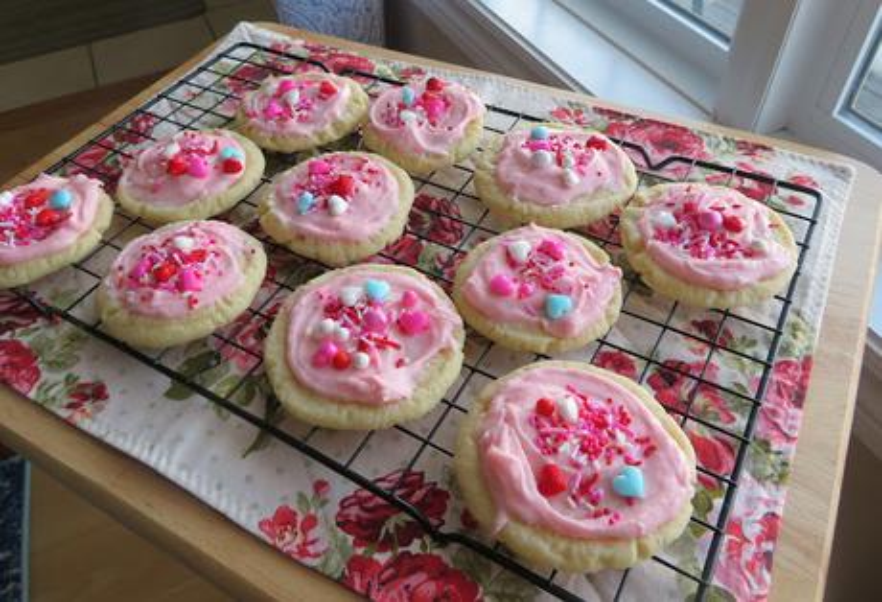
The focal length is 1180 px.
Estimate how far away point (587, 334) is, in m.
0.418
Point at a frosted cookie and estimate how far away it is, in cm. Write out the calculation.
Pixel: (576, 468)
Edges: (461, 426), (691, 510)
Size in pixels = √((691 − 461)² + (510 − 426)²) = 245 px
Real size ≈ 7.8 cm
Depth = focal length × real size / size in pixels = 1180 × 7.8 / 245 = 37.6 cm
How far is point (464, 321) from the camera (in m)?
0.432
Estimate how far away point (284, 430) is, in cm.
40.6
